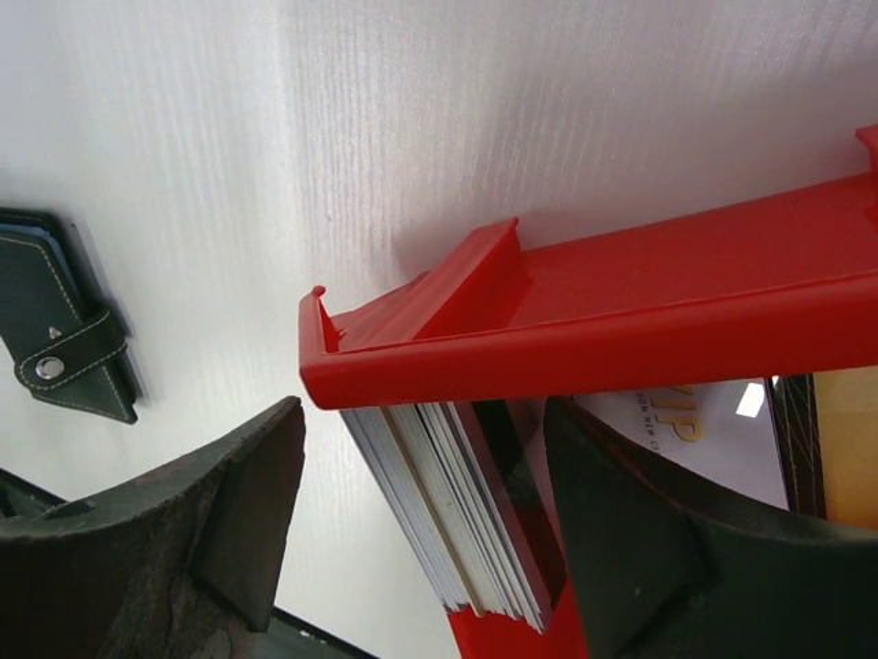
the depth at the black card holder located at [65, 342] in m? Round it.

0.23

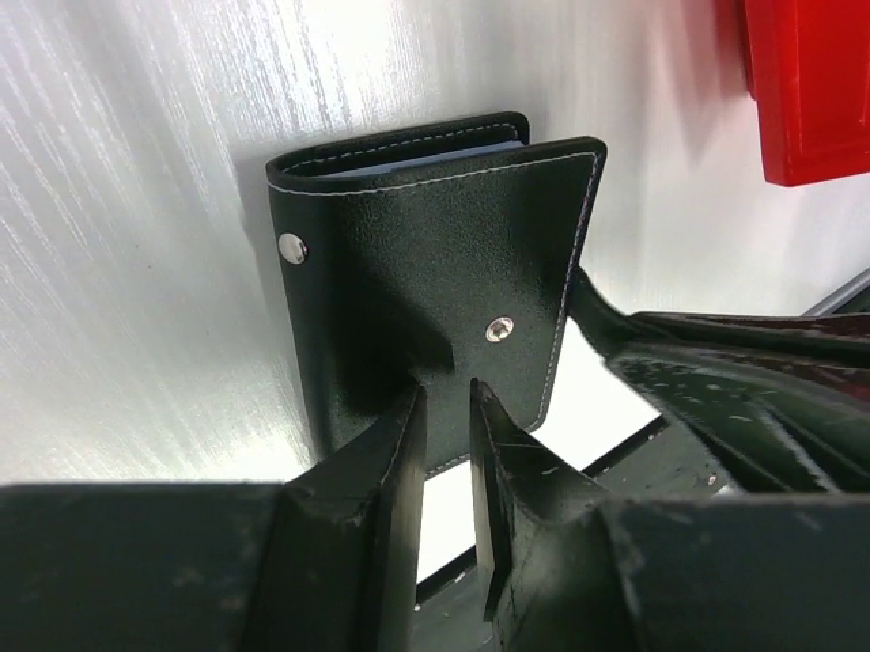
the depth at the card holder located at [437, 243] in m? Round it.

0.12

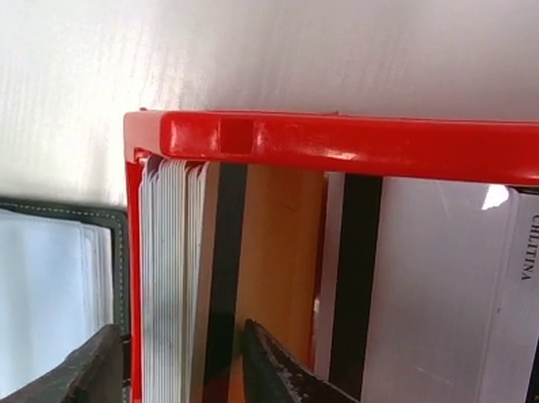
the depth at the card holder located at [110, 218] in m? Round it.

0.22

